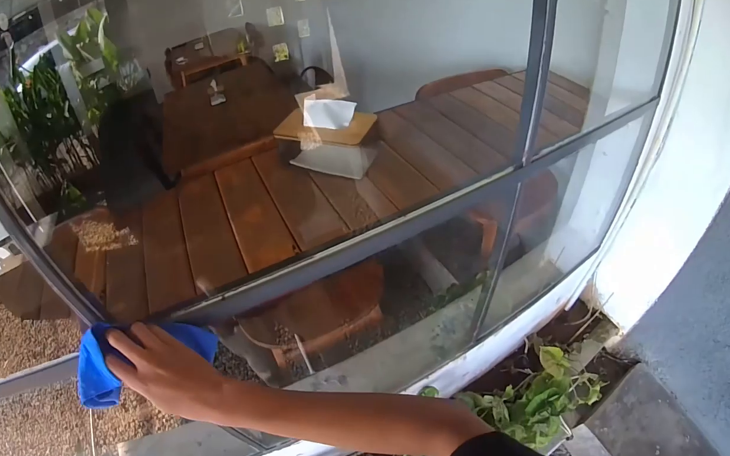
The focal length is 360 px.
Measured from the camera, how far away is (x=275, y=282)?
409 mm

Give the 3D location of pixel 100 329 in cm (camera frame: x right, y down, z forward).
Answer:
(-26.6, 11.0, 28.4)

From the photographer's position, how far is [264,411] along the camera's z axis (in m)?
0.311

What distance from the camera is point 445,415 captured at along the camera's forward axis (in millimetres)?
319

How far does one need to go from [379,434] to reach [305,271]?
0.669ft

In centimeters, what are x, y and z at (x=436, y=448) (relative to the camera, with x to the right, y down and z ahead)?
(7.2, 22.4, 31.1)

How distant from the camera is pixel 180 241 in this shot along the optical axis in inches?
26.18

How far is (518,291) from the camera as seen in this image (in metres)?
1.349

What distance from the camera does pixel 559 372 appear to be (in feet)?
3.515

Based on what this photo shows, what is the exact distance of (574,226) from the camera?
116.3cm

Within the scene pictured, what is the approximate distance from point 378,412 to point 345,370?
0.704 m

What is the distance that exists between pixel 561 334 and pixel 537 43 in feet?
4.364

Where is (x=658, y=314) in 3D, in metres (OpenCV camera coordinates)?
(1.145, 0.370, 1.040)

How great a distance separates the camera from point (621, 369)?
1.279m

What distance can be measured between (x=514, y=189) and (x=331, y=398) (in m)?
0.414

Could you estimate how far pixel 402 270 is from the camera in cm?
188.3

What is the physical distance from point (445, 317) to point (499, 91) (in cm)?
69.6

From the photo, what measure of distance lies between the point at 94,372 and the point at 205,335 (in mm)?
142
